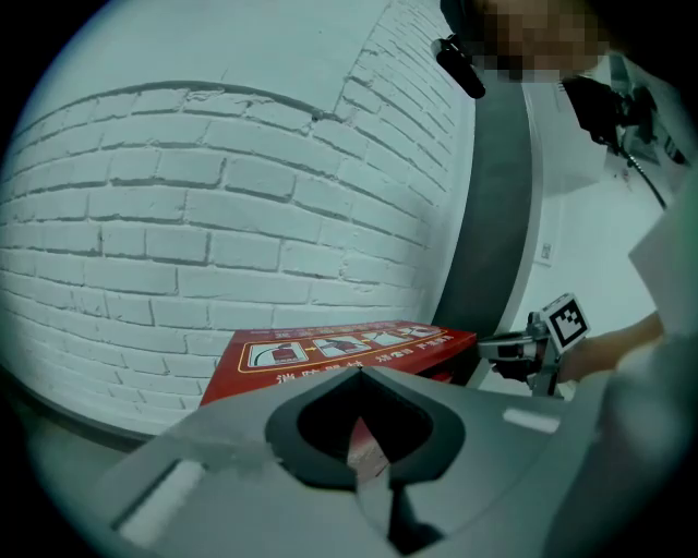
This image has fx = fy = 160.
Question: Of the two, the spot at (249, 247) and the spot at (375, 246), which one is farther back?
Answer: the spot at (375, 246)

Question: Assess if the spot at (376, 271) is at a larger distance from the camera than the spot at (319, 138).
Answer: yes

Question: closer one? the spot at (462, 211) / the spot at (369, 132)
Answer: the spot at (369, 132)

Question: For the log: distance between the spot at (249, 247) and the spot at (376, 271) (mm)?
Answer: roughly 277 millimetres

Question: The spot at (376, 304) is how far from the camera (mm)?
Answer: roughly 426 millimetres

